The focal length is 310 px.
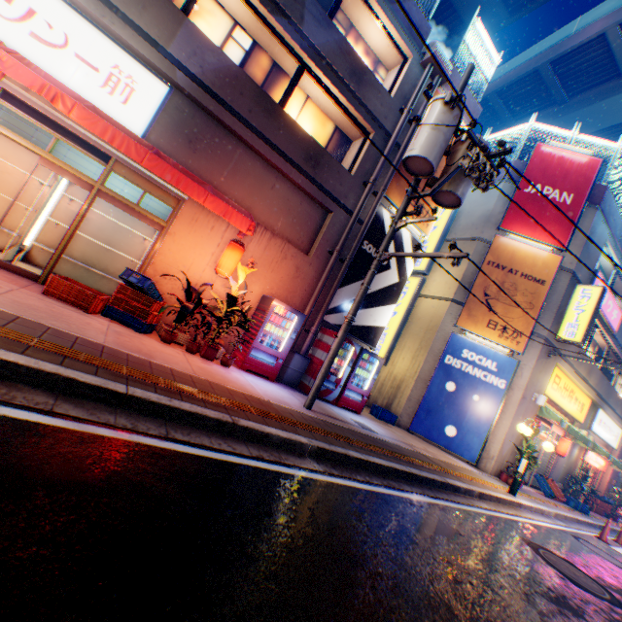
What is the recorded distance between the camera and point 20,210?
24.7 feet

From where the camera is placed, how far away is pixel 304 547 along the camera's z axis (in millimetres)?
2713

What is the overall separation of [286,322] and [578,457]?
1931 cm

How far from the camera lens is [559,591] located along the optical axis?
14.9 feet

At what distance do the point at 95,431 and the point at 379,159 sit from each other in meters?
10.5

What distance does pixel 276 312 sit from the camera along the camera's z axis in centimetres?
847

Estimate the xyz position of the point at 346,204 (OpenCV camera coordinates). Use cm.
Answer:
(113, -340, 992)

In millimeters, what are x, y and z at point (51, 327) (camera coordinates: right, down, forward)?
(-3640, 225, 4371)

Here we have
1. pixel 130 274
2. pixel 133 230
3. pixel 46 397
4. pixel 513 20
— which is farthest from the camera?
pixel 513 20

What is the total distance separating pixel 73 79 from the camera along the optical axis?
6.41 m

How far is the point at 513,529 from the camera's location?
6680mm

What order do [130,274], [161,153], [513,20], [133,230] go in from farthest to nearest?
[513,20], [133,230], [161,153], [130,274]

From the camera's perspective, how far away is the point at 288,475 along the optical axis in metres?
3.93

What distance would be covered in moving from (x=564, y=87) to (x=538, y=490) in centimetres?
2555

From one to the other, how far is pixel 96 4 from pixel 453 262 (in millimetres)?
8774

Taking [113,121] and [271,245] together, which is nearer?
[113,121]

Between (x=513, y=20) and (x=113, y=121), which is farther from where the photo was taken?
(x=513, y=20)

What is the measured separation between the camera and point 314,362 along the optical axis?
9609 millimetres

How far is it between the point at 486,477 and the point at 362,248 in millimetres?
8865

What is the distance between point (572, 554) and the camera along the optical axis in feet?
23.1

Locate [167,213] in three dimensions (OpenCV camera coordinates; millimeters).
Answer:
(-4238, -2888, 9195)

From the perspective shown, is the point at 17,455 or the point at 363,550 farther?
the point at 363,550

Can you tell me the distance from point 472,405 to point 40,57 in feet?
51.6
